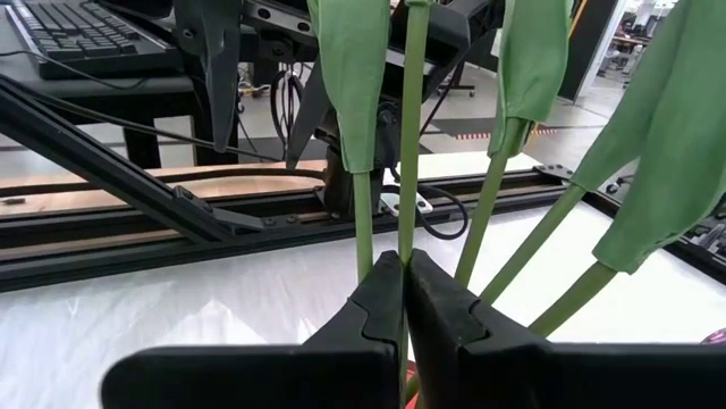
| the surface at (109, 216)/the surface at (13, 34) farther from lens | The surface at (13, 34). |
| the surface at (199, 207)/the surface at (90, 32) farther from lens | The surface at (90, 32). |
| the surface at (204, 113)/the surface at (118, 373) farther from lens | The surface at (204, 113). |
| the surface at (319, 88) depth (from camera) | 21.4 cm. |
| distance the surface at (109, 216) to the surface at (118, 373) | 33.6 cm. |
